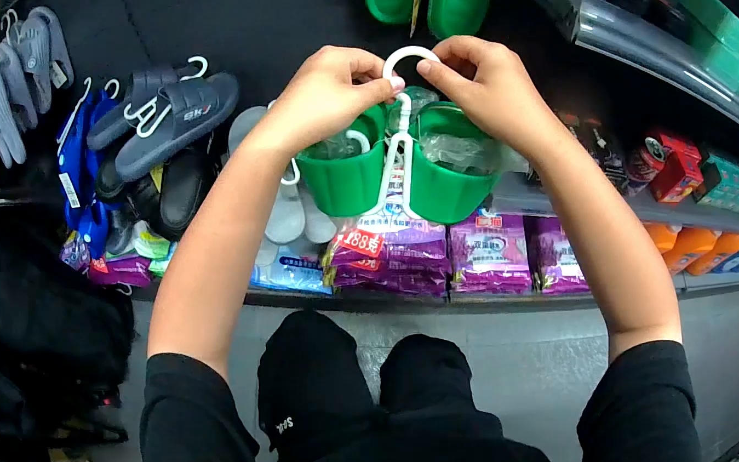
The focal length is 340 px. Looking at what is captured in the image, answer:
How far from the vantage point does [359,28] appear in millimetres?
521

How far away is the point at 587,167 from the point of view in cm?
22.1

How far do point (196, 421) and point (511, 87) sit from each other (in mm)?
349

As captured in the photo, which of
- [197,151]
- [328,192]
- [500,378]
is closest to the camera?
[328,192]

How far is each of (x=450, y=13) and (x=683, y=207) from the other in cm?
67.4

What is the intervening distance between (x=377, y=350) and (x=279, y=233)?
1.556 ft

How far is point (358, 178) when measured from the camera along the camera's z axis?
0.340 metres

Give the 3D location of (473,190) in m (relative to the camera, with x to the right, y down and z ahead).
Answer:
(0.111, -0.044, 0.347)

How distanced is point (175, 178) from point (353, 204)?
42.9 cm

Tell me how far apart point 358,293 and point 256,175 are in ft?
2.038

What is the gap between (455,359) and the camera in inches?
27.15

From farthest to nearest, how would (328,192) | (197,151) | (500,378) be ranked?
(500,378) > (197,151) > (328,192)

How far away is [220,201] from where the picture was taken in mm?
233

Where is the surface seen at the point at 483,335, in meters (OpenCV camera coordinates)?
(0.333, 0.310, 0.922)

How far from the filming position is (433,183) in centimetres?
34.0

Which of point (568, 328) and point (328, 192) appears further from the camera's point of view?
point (568, 328)

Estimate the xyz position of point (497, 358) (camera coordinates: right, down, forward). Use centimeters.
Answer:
(37.2, 37.7, 89.2)

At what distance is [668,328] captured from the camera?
212 mm

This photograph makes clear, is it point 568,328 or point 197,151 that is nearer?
point 197,151

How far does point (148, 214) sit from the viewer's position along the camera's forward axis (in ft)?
2.203

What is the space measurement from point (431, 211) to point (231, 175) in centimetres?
22.1

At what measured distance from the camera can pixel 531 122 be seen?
8.76 inches
